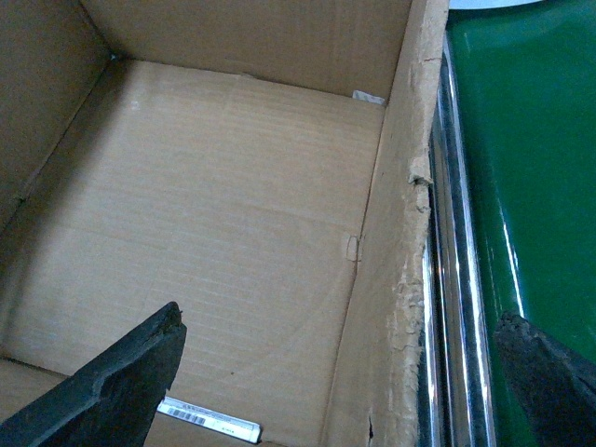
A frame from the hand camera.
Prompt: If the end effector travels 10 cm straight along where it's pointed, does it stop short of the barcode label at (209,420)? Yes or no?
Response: no

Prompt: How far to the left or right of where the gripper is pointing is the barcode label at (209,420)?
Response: Approximately 3 in left.

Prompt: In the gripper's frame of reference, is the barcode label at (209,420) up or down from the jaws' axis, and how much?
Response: It's 7 in down in the gripper's frame.

